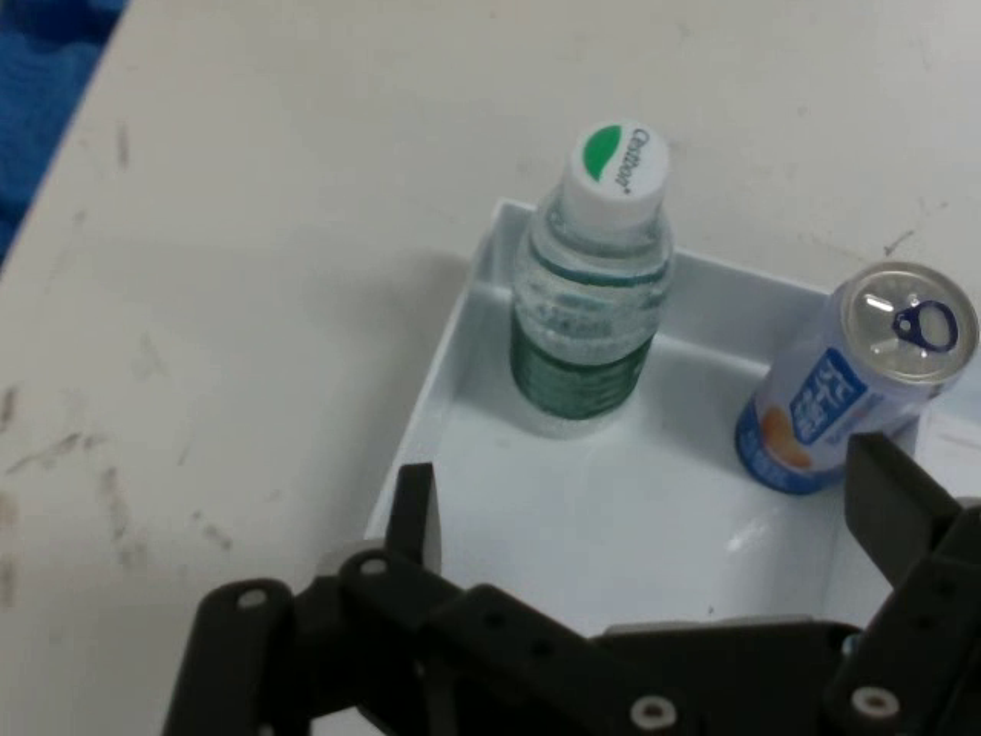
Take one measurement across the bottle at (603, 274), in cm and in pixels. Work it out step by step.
True size ≈ 5.4 cm
Endpoints: (517, 251), (665, 291)
Apparent size = √((665 - 517)² + (291 - 251)²) = 153 px
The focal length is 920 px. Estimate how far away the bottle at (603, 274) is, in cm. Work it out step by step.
Distance = focal length × true size / apparent size = 920 × 5.4 / 153 = 32.5 cm
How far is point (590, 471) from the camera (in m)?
0.445
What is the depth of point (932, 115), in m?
0.540
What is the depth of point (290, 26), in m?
0.562
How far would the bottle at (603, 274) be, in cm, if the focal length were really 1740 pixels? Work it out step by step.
Distance = focal length × true size / apparent size = 1740 × 5.4 / 153 = 61.4 cm
